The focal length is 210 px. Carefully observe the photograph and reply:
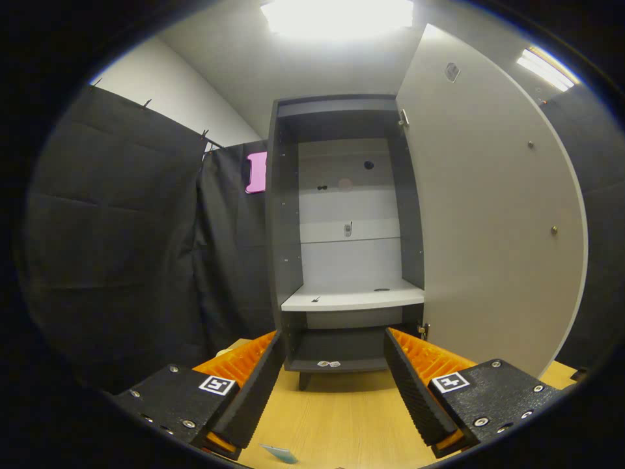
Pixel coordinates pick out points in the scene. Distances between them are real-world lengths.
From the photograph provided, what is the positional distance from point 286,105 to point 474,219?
1.959ft

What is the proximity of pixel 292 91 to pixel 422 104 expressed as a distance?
195.8cm

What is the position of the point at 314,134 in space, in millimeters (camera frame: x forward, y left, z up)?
(704, 2, 420)

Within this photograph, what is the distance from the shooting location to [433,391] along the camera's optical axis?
53 millimetres

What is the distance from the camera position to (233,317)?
952 mm

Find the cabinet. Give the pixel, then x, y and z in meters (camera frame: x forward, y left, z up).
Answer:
(282,228), at (0.555, 0.078, 0.019)

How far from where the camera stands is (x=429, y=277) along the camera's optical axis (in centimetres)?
40.0

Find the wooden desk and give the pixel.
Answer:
[338, 417]

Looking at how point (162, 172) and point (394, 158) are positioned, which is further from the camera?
point (162, 172)

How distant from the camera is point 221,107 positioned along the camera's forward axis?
1610 millimetres

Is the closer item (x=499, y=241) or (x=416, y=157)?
(x=499, y=241)

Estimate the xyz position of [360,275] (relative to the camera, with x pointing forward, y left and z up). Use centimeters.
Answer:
(71.2, -16.4, -16.1)

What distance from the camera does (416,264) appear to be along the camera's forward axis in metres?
0.539

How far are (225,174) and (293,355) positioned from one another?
1.157 meters

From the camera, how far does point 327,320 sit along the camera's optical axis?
0.691 meters

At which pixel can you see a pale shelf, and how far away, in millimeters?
(351,298), 492 millimeters

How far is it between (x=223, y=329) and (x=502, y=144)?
1.242 m

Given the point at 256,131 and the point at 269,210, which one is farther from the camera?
the point at 256,131

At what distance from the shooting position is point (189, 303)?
35.46 inches

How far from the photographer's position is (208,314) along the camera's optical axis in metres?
0.934
